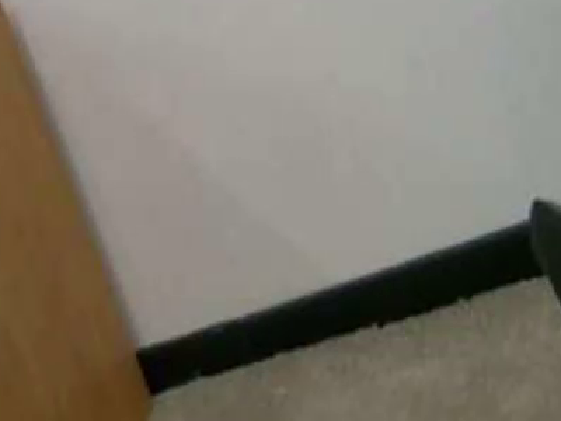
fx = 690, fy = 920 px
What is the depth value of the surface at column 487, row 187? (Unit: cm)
76
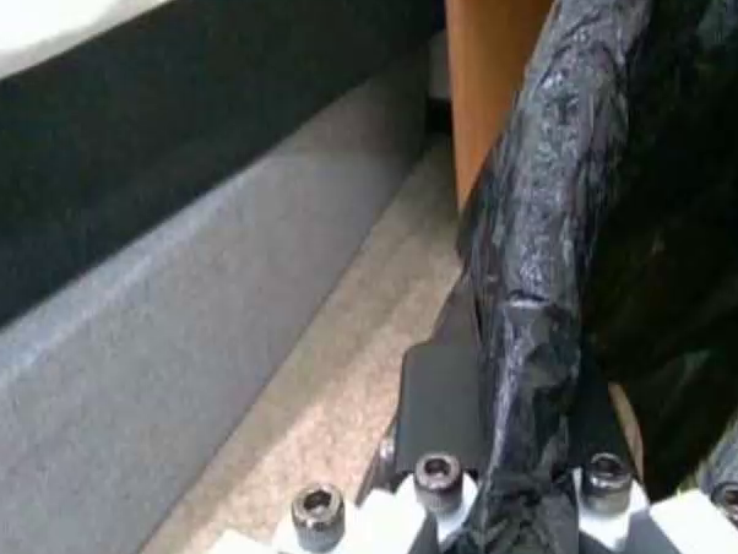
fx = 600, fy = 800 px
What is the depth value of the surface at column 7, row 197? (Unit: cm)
41
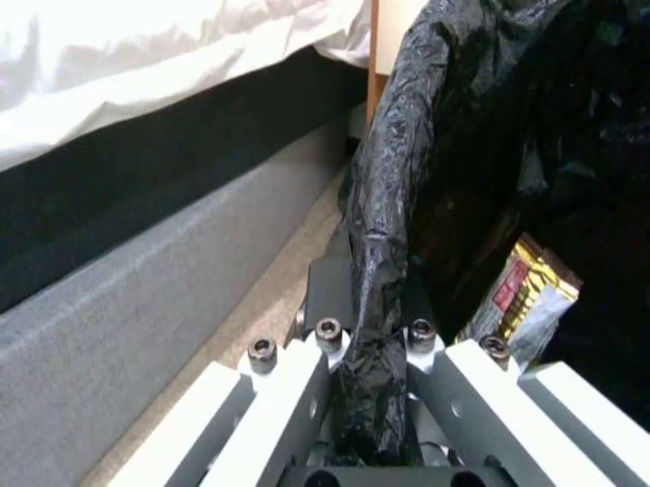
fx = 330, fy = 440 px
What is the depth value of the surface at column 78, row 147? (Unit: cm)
32
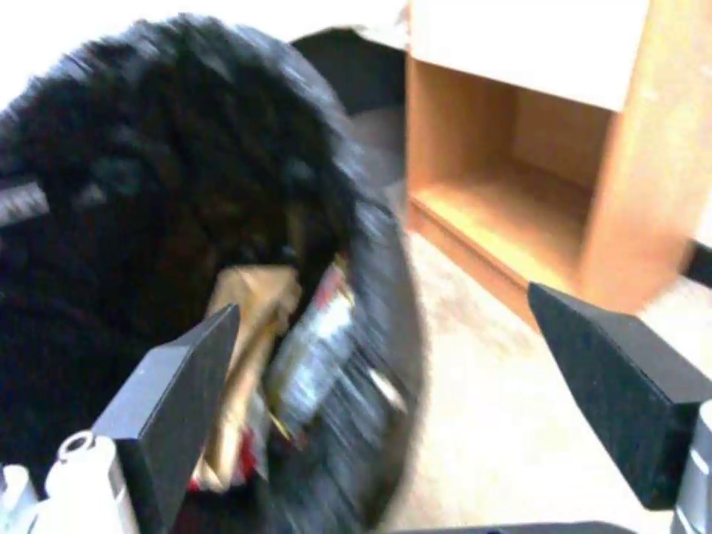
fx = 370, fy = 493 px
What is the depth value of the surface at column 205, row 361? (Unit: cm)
10
